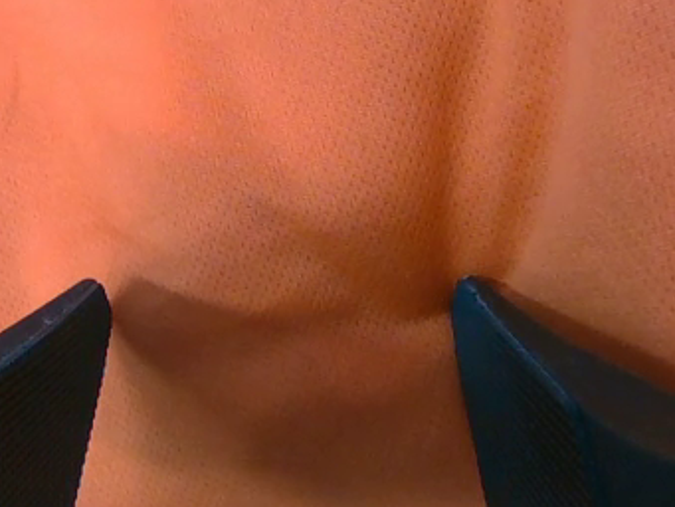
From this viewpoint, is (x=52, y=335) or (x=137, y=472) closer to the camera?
(x=52, y=335)

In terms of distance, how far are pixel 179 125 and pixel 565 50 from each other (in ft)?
0.229

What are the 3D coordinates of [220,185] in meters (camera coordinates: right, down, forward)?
(-0.021, -0.012, 0.140)

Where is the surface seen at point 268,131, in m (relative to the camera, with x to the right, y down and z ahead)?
(-0.012, -0.022, 0.137)

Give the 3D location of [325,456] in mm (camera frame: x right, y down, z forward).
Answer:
(-2, 38, 149)

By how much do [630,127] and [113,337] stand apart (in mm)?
102

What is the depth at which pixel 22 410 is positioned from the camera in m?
0.105

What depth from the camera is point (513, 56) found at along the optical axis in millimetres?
123

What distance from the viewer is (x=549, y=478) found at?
3.69 inches

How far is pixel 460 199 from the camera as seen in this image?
0.432 ft

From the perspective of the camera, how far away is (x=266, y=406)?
0.149 meters

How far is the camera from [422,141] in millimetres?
131

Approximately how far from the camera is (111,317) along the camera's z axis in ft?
0.492

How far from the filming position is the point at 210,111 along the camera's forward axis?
0.141 metres

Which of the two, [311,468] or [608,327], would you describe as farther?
[311,468]

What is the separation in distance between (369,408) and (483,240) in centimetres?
3.8

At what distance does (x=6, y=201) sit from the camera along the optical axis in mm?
162

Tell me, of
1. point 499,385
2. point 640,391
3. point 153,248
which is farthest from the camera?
point 153,248

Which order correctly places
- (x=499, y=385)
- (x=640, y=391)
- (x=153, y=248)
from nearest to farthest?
(x=640, y=391), (x=499, y=385), (x=153, y=248)

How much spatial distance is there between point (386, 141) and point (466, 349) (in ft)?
0.127

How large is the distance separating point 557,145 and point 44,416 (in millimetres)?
87

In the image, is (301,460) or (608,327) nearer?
(608,327)

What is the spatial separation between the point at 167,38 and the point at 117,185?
3.0 centimetres
